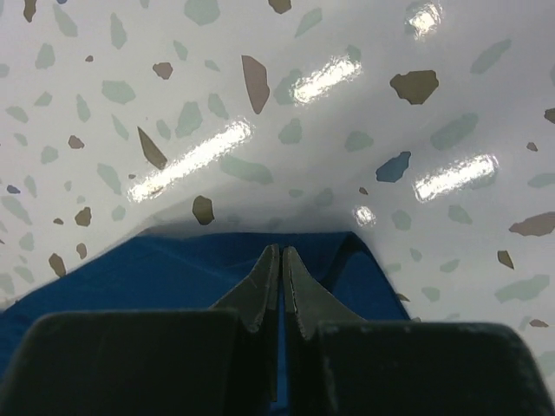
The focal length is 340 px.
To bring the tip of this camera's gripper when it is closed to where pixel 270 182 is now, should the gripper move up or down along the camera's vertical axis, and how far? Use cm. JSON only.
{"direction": "up", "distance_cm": 3.5}

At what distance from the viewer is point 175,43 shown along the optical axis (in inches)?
6.61

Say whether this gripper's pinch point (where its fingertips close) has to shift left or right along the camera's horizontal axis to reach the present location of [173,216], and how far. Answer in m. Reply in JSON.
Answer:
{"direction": "left", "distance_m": 0.068}

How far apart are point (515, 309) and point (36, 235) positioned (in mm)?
316

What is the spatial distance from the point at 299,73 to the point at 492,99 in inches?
3.37

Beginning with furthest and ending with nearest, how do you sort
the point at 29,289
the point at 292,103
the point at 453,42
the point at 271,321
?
1. the point at 29,289
2. the point at 292,103
3. the point at 453,42
4. the point at 271,321

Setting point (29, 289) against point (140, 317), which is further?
point (29, 289)

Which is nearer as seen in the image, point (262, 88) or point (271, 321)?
point (271, 321)

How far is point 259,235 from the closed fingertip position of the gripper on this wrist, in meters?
0.05

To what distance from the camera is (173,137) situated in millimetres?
189

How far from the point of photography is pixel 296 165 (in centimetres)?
17.9

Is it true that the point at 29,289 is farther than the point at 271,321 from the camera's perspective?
Yes

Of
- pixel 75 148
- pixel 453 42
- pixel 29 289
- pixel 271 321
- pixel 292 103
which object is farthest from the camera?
pixel 29 289

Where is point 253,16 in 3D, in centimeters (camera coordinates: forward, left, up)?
(15.5, 1.4, 9.0)

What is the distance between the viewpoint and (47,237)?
246mm

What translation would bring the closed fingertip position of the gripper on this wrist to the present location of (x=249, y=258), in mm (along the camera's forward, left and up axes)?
(53, 19, -9)

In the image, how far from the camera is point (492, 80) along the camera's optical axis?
0.468ft

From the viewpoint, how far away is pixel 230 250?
205 millimetres

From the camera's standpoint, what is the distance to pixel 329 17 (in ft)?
0.48

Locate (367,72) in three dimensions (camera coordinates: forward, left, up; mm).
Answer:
(153, -37, 64)

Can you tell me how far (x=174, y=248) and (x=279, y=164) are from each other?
3.54 inches

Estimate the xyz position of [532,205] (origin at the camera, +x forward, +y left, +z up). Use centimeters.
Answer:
(15.9, -11.7, 0.4)

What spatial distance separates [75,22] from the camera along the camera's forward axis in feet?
0.58

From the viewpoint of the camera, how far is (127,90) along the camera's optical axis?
184 millimetres

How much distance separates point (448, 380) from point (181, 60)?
0.593 ft

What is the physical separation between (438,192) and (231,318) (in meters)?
0.16

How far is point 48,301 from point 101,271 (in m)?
0.07
